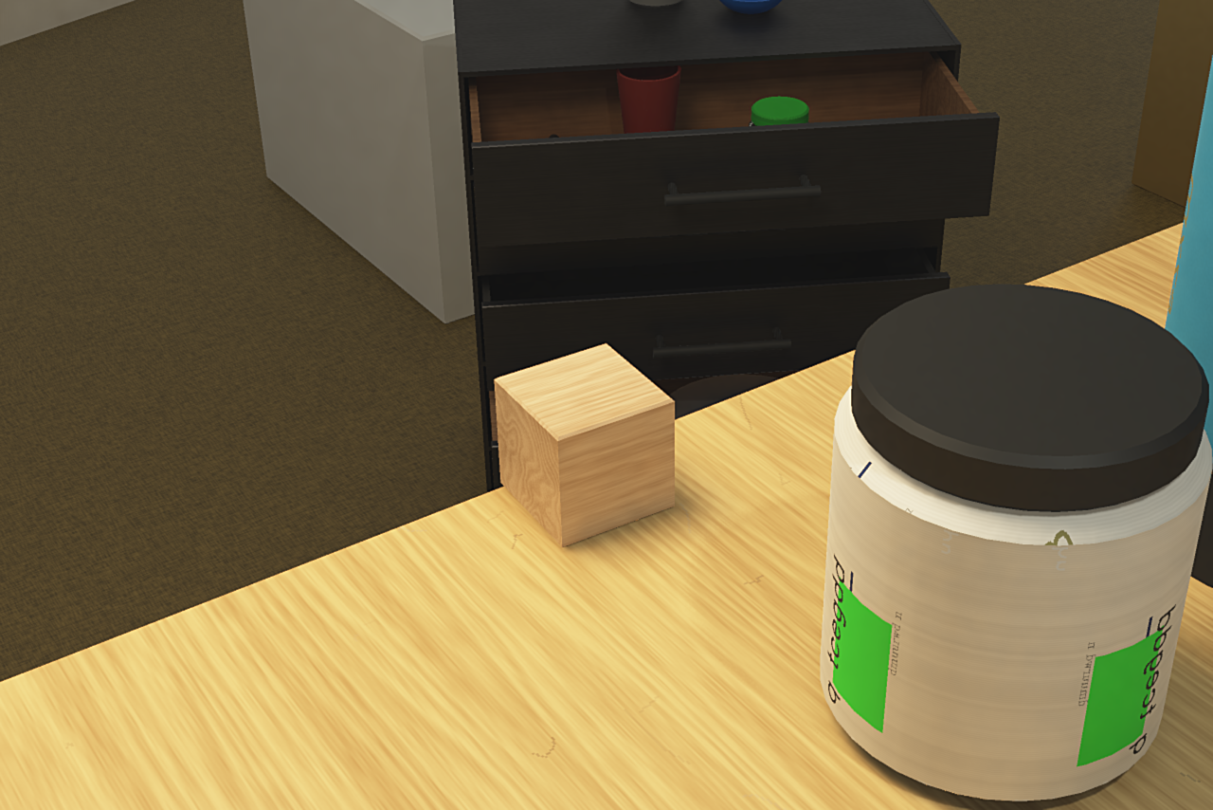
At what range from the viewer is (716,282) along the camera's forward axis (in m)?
2.086

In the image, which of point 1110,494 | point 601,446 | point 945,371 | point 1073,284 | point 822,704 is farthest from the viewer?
point 1073,284

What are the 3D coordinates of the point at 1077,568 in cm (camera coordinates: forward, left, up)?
(38.7, -10.5, -3.6)

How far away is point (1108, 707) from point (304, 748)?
0.204 m

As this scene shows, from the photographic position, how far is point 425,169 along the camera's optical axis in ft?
7.789

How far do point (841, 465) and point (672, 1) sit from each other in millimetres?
1558

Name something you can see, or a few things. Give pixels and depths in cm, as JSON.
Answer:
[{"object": "jar", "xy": [1011, 538], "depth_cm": 38.4}]

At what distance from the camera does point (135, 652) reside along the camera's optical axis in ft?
1.601

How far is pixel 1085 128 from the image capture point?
3.029 metres

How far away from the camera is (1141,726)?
0.428m

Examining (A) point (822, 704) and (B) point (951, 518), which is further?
(A) point (822, 704)

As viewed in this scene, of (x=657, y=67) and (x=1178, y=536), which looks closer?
(x=1178, y=536)

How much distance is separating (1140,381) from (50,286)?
95.12 inches

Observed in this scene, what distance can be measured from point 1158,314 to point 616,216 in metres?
1.066

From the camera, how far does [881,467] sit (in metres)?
0.403

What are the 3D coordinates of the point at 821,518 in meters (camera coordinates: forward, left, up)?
(0.535, -0.066, -0.035)

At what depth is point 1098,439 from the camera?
382 millimetres

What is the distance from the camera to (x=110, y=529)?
6.849ft
